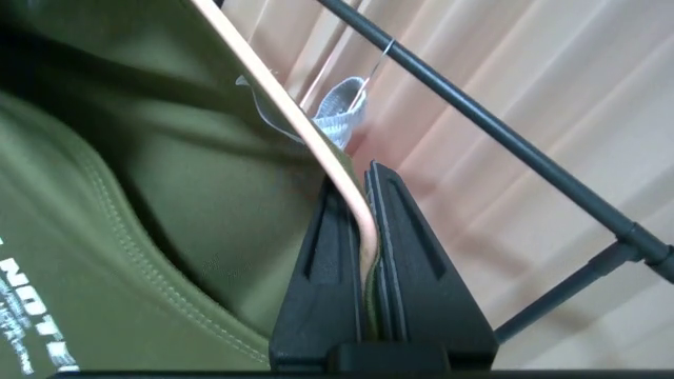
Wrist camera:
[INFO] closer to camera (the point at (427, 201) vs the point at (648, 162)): The point at (648, 162)
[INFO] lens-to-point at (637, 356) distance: 55.9 cm
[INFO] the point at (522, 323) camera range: 43.2 cm
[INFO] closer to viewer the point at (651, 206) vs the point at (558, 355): The point at (651, 206)
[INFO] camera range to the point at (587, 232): 53.0 cm
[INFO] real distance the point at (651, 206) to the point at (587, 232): 8.5 cm
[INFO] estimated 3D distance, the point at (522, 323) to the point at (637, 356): 30.7 cm
